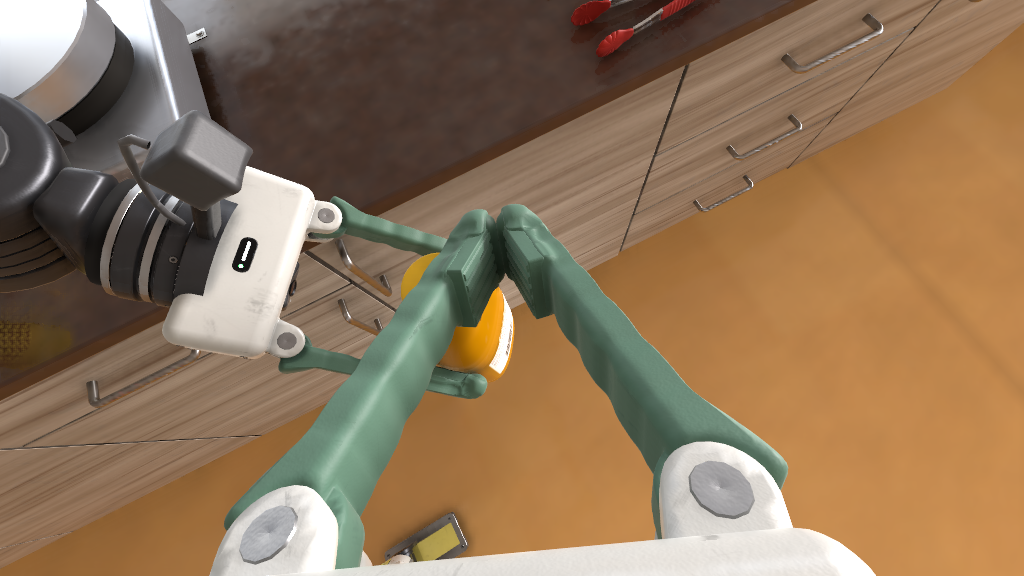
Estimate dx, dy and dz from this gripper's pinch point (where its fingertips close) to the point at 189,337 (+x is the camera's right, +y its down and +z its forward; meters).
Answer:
(-0.149, 0.044, 0.020)

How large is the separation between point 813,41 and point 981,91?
135.2 cm

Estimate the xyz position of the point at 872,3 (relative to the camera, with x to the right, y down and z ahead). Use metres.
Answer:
(0.590, -0.465, 0.672)

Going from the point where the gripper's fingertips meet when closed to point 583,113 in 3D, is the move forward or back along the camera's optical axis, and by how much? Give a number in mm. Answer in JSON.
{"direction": "forward", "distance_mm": 369}

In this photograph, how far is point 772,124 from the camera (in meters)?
0.924

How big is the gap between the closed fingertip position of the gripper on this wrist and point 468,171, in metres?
0.393

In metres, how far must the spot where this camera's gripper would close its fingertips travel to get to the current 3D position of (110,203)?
0.180

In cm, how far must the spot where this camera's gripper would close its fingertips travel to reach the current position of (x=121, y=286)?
18.1

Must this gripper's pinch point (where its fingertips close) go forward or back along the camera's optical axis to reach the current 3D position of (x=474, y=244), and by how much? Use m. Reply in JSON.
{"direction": "back", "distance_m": 0.027}

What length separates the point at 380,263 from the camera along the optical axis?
26.74 inches

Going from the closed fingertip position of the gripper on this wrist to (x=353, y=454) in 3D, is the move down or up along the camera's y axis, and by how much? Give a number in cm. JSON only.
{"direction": "down", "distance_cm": 5.7}

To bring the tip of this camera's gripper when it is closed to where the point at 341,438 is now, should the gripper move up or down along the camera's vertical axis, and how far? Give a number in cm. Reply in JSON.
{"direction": "down", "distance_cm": 5.3}

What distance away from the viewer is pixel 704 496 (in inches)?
2.54

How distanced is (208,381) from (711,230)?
4.660 ft

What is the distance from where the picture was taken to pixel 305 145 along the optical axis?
550mm

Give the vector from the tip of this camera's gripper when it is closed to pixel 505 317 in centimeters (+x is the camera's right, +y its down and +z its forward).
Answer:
(0.0, 4.2, 12.8)

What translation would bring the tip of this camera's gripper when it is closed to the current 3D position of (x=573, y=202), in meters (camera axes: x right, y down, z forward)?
(0.126, -0.148, 0.633)

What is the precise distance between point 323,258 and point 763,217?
1363mm

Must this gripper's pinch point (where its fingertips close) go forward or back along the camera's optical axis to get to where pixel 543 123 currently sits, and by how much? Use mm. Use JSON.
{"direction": "forward", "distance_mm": 349}

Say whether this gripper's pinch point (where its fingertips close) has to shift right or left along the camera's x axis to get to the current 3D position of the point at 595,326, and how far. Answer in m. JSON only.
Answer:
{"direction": "right", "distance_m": 0.026}
